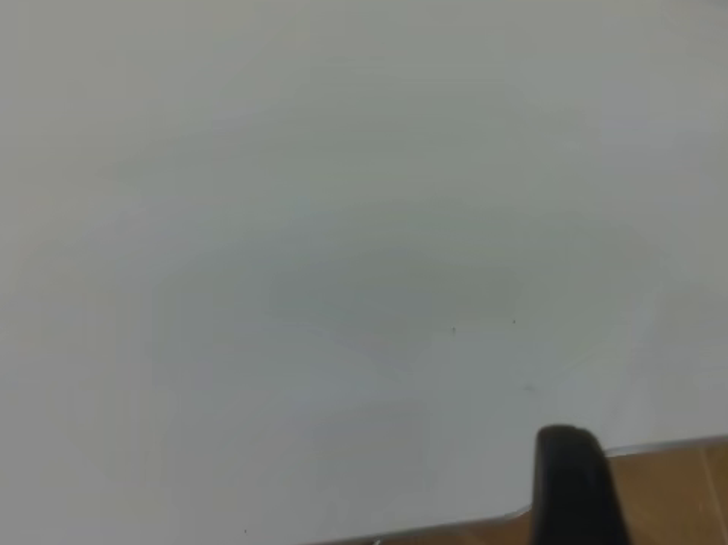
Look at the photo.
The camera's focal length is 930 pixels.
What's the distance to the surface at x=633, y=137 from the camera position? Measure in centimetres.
53.3 cm

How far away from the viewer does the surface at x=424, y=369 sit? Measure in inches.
19.2 in

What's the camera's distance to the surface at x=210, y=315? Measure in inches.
19.9 in

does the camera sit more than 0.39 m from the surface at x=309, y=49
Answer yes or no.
yes

